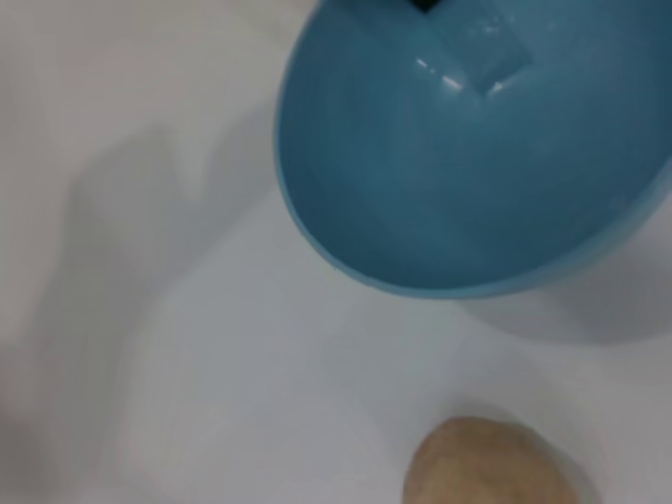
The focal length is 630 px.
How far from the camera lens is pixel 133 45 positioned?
0.47m

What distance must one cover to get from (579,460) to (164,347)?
0.21 meters

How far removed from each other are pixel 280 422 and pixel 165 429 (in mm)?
62

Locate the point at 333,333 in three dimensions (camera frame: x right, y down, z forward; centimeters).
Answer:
(-0.5, 3.8, 30.2)

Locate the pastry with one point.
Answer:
[483, 466]

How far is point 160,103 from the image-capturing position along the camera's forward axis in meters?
0.43

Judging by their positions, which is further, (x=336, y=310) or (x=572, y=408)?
(x=336, y=310)

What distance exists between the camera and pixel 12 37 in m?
0.54

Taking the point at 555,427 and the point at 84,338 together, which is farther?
the point at 84,338

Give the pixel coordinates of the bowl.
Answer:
(473, 158)

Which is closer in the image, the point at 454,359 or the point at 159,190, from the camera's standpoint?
the point at 454,359

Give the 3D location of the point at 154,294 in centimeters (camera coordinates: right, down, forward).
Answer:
(-10.5, 2.3, 35.5)

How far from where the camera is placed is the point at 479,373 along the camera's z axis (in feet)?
0.88

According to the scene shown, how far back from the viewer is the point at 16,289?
1.297 ft

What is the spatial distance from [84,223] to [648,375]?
326 millimetres

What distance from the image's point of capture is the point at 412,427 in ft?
0.88

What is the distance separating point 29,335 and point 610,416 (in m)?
0.31

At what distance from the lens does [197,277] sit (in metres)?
0.35

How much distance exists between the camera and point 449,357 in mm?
276
